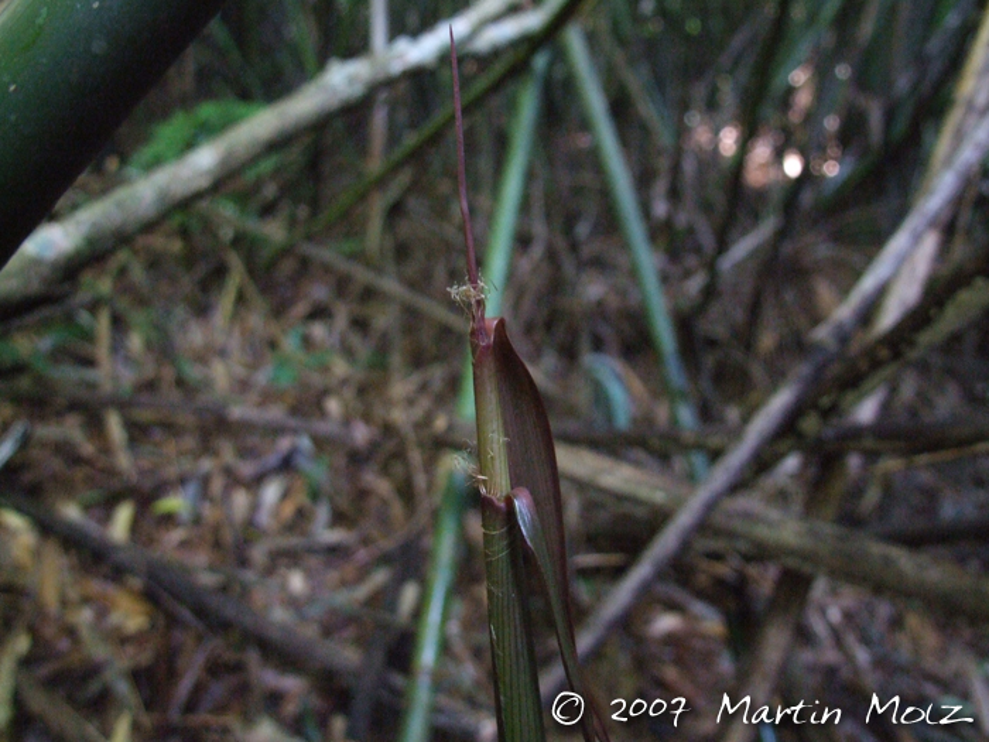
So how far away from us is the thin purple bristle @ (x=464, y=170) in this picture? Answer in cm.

Estimated at 16.8 cm.

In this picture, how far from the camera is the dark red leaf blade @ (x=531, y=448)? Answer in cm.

The dark red leaf blade @ (x=531, y=448) sits about 18.4 cm away.

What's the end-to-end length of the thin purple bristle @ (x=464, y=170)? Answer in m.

It's 0.057 m long.

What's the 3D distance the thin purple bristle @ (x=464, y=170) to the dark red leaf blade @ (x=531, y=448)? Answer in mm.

~64 mm

